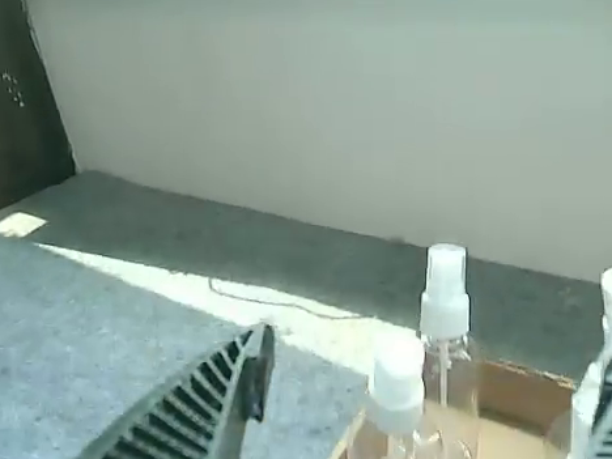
Query: Guess how far the wall at column 416, row 109 is from the lens. Roughly is fine.
Result: around 47 centimetres
Query: Guess how far the bottles at column 445, row 364 is from the lens. Roughly is fine.
Result: around 28 centimetres
Query: In this photo, does the point at column 353, row 370 lie less than 30 centimetres from the point the shot was taken from? Answer yes or no.
Result: no
Query: Quick one: the point at column 130, row 208 or the point at column 205, row 289, which is farther out from the camera?
Result: the point at column 130, row 208
Query: For the point at column 33, row 173 and the point at column 505, row 287, whose distance to the camera is larger?
Result: the point at column 33, row 173
Query: Need the closer of the point at column 169, row 403 and the point at column 76, row 347 to the camera.
Result: the point at column 169, row 403
